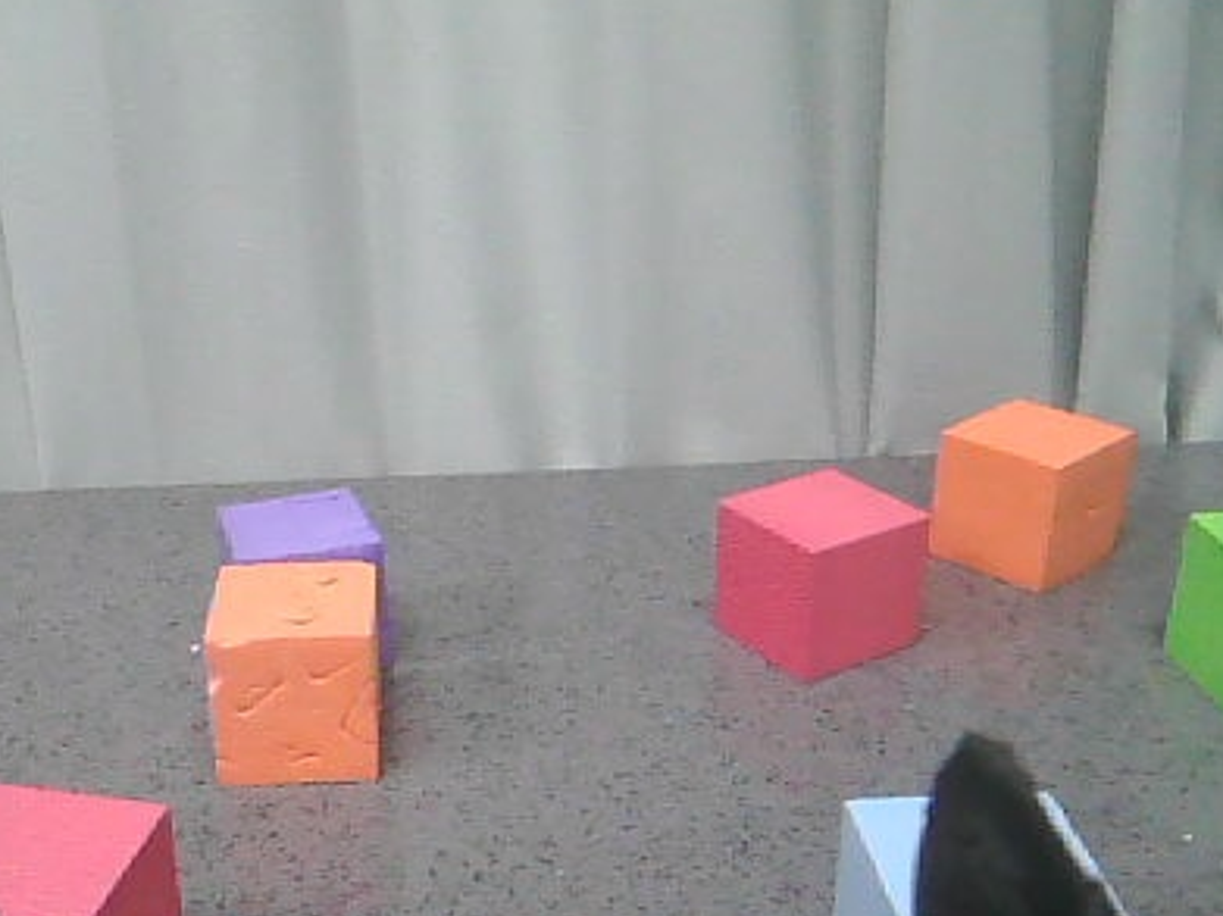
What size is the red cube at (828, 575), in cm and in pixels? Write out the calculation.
Actual span ≈ 8.3 cm
Edge pixels: (717, 575), (924, 575)
Apparent span = 924 − 717 = 207 px
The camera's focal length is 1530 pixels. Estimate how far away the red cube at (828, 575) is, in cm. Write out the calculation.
Distance = focal length × actual span / apparent span = 1530 × 8.3 / 207 = 61.3 cm
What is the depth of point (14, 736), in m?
0.609
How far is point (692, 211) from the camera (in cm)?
77.0
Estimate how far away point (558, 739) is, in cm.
59.1
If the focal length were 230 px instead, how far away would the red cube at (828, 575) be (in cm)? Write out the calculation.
Distance = focal length × actual span / apparent span = 230 × 8.3 / 207 = 9.2 cm
